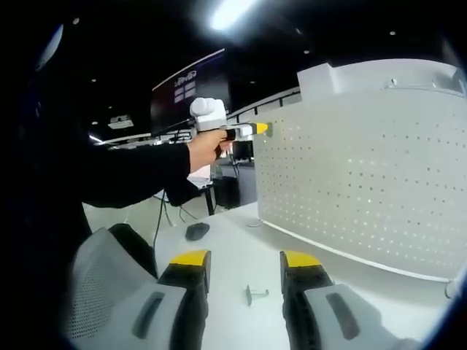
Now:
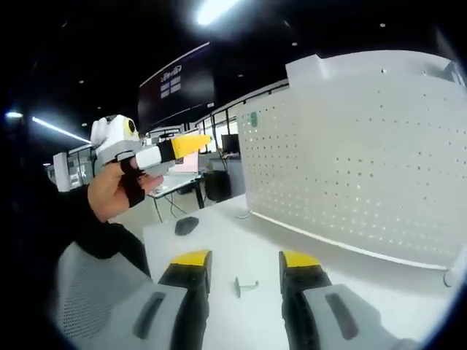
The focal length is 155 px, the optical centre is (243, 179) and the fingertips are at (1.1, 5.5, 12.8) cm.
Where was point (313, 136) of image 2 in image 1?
[327, 149]
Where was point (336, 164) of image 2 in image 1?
[347, 178]
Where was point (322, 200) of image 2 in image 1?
[333, 212]
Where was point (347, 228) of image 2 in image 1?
[356, 240]
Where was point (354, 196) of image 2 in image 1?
[364, 209]
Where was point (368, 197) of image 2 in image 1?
[378, 211]
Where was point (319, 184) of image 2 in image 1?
[331, 197]
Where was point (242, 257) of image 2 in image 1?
[253, 265]
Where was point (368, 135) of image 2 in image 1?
[379, 151]
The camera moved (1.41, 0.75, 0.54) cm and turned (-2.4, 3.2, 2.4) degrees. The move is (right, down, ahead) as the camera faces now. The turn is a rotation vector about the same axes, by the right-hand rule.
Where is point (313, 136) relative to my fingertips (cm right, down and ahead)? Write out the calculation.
Same point in image 1: (327, 149)
Lens distortion: too large to triangulate
Depth by eye ≈ 29.8 cm
Right of the camera ≈ 15.0 cm
Down from the camera ≈ -9.1 cm
Offset = (right, down, depth) - fingertips = (15.0, -9.1, 29.8) - (1.1, 5.5, 12.8) = (13.9, -14.6, 17.0) cm
Between the fingers? no
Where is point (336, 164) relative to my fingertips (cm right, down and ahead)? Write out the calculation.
Same point in image 1: (347, 178)
Lens distortion: too large to triangulate
Depth by eye ≈ 27.0 cm
Right of the camera ≈ 18.9 cm
Down from the camera ≈ -2.9 cm
Offset = (right, down, depth) - fingertips = (18.9, -2.9, 27.0) - (1.1, 5.5, 12.8) = (17.8, -8.4, 14.2) cm
Between the fingers? no
